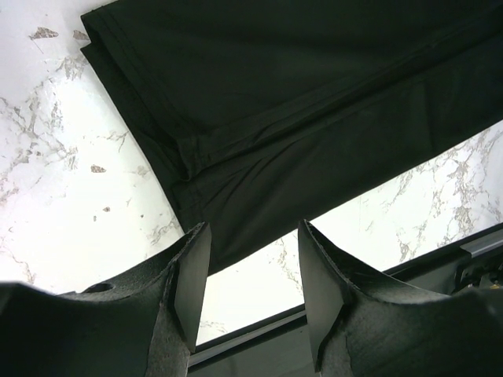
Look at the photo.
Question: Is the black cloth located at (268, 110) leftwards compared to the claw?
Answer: no

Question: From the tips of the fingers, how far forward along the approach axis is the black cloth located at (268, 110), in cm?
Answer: 13.2 cm

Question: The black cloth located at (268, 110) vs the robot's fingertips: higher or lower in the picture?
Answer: higher

